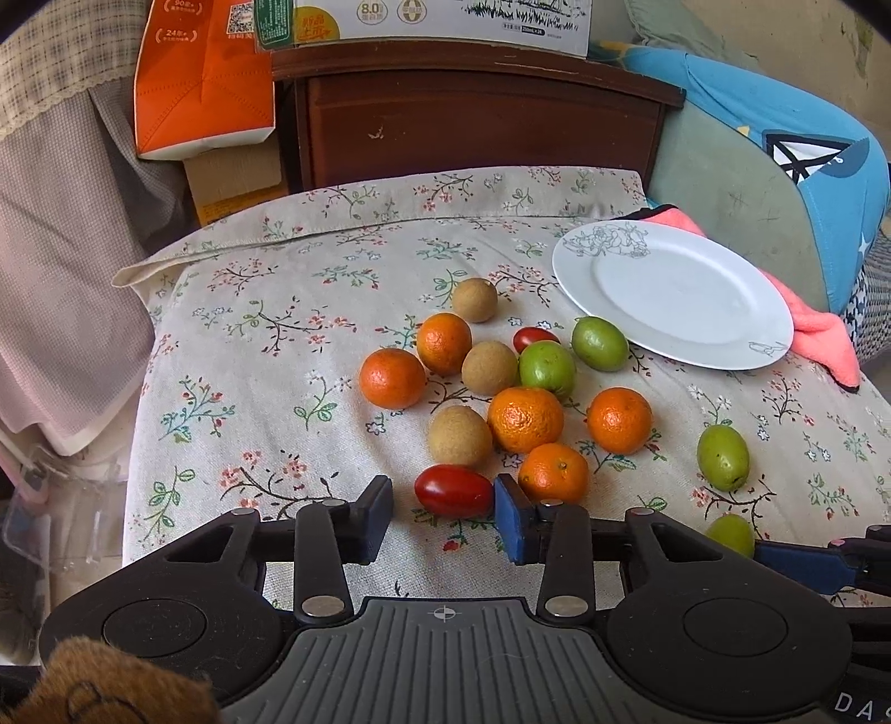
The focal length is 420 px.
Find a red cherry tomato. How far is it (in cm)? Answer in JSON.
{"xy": [454, 490], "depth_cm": 15.5}
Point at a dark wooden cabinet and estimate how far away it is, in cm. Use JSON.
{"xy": [474, 122], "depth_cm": 36.4}
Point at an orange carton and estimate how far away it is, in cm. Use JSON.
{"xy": [201, 83], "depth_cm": 30.6}
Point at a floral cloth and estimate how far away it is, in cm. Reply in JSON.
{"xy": [267, 333], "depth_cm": 24.3}
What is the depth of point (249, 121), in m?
0.35
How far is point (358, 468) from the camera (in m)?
0.18
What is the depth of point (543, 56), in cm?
31.3
